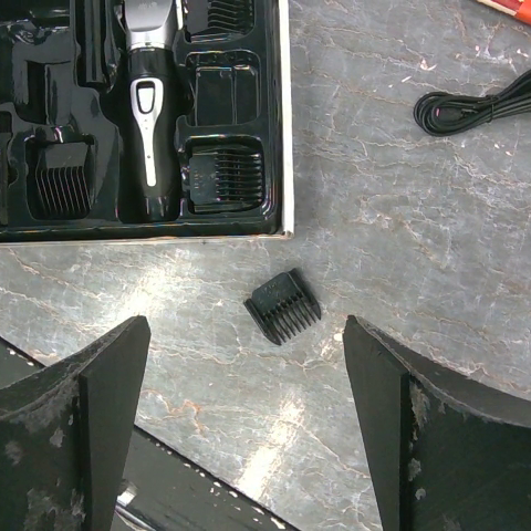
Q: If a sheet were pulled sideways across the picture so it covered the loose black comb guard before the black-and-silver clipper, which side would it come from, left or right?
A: right
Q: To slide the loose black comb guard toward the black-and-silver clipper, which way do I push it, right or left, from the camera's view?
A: left
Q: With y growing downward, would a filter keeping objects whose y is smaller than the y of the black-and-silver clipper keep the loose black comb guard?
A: no
